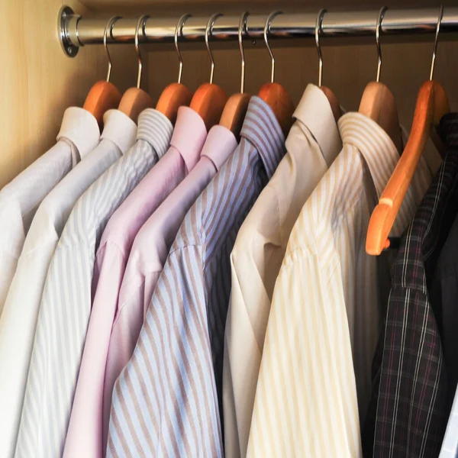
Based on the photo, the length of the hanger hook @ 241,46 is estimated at 10.2 cm.
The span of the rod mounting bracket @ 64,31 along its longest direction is 7.0 cm.
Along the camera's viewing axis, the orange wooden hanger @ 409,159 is 109.7 cm out.
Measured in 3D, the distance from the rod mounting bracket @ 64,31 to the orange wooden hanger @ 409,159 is 54.6 cm.
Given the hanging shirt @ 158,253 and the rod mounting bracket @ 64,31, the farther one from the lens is the rod mounting bracket.
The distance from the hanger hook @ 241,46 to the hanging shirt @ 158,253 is 31.9 cm.
